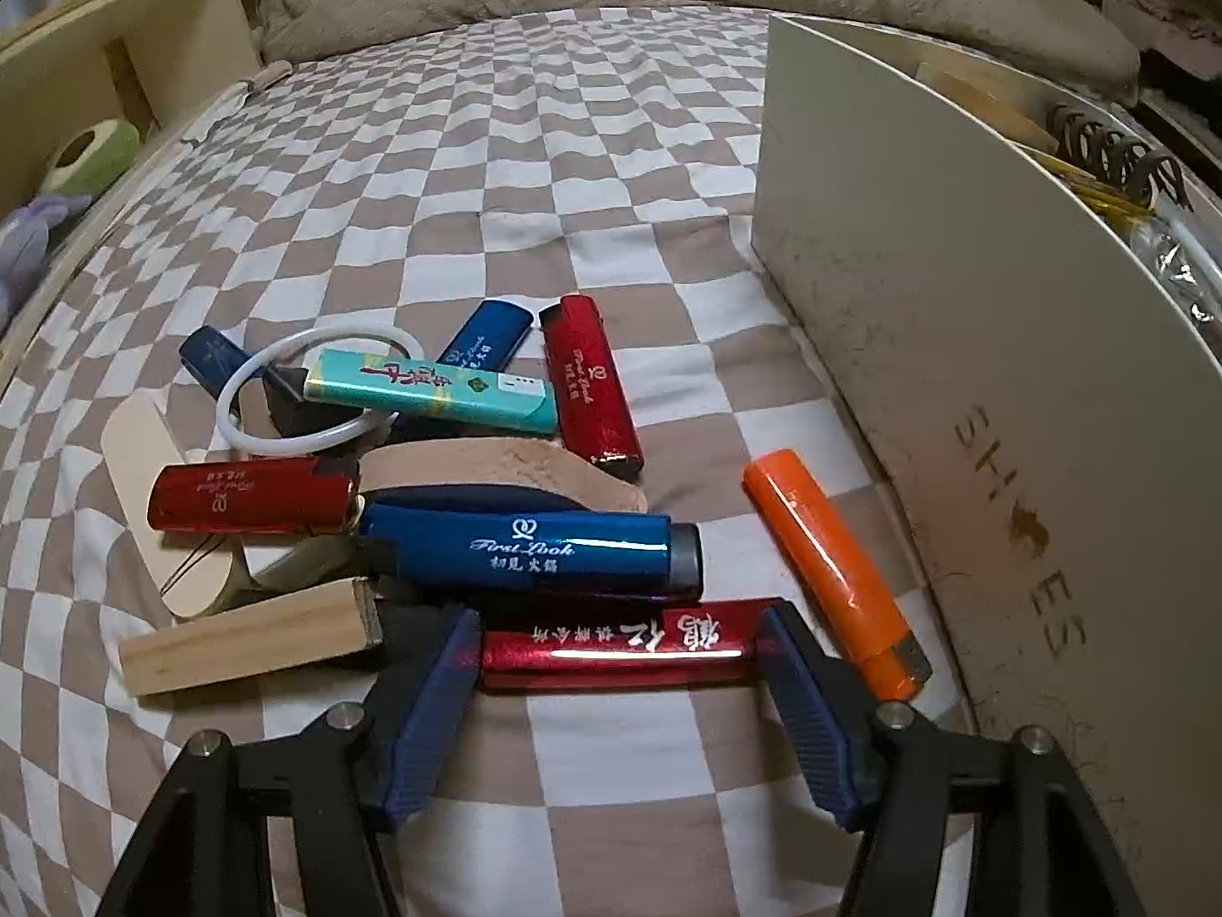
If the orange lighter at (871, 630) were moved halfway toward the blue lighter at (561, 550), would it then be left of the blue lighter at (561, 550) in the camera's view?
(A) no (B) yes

A

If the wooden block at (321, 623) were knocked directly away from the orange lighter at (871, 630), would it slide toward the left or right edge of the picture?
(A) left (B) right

A

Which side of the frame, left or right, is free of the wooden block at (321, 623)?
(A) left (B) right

B

